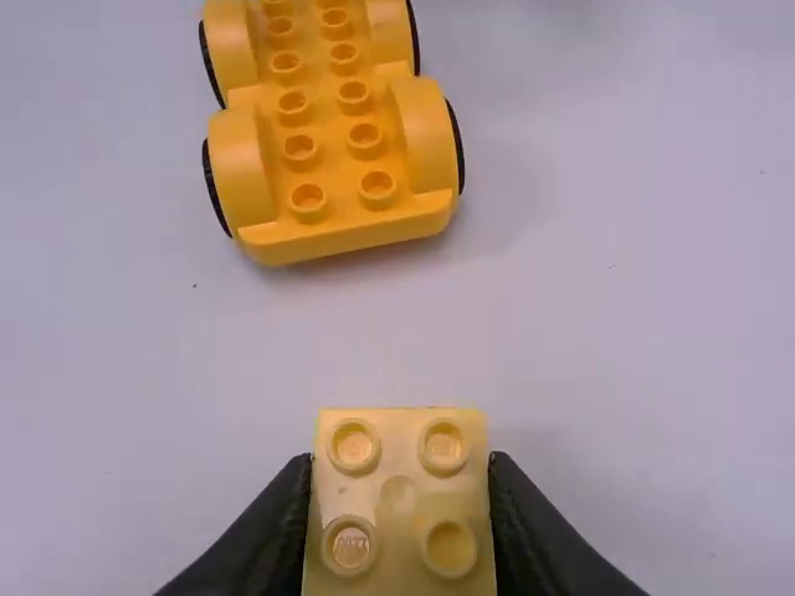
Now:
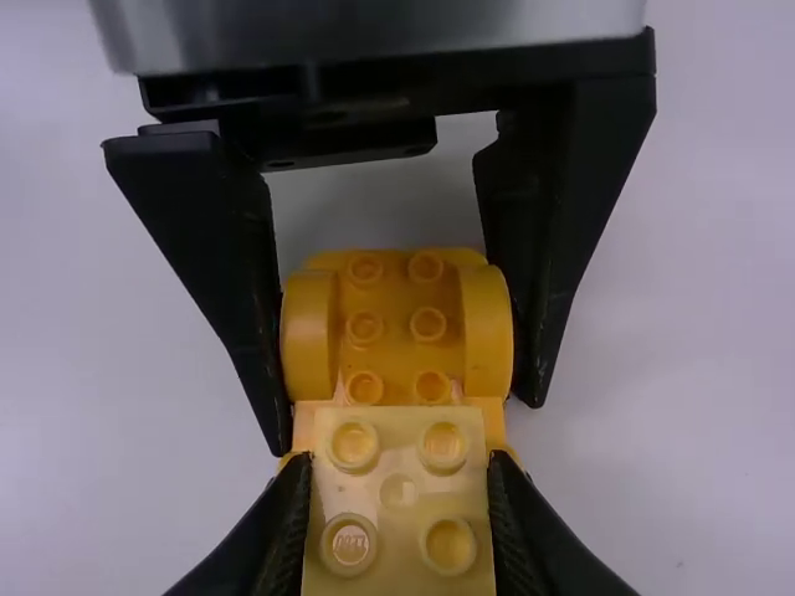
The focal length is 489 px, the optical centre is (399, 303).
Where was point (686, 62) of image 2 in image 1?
out of view
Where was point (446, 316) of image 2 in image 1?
moved
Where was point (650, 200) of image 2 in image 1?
out of view
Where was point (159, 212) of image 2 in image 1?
moved
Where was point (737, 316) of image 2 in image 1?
[751, 24]
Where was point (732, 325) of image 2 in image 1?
[749, 30]
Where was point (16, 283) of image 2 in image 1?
[103, 84]
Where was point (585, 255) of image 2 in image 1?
moved
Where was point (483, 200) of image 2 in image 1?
out of view
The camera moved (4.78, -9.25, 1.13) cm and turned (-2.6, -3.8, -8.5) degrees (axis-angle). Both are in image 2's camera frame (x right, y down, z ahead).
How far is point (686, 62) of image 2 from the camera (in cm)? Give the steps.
Same point in image 1: out of view, so can't triangulate
Depth ≈ 19.9 cm
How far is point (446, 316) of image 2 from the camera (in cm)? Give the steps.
Same point in image 1: it moved, so can't triangulate
Depth ≈ 12.0 cm
